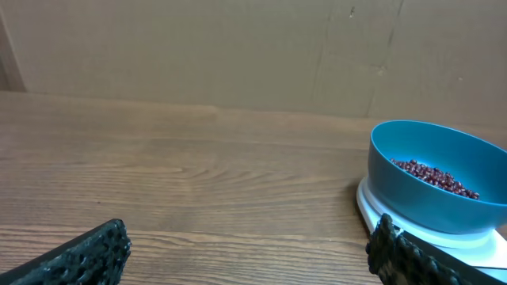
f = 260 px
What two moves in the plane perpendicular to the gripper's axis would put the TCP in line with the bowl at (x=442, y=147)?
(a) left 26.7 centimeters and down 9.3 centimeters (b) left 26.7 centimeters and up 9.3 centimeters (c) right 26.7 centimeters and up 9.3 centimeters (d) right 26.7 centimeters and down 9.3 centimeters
d
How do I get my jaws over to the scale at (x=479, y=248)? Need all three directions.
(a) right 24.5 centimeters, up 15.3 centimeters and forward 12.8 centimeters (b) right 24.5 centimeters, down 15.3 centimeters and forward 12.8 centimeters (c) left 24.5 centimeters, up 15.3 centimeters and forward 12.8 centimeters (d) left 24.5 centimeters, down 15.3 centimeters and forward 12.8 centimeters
b
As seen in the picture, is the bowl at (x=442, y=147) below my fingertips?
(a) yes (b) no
b
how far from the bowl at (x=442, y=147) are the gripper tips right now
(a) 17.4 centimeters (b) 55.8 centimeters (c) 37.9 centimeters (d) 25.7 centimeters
c
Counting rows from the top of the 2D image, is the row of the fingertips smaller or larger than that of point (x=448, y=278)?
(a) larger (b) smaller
b
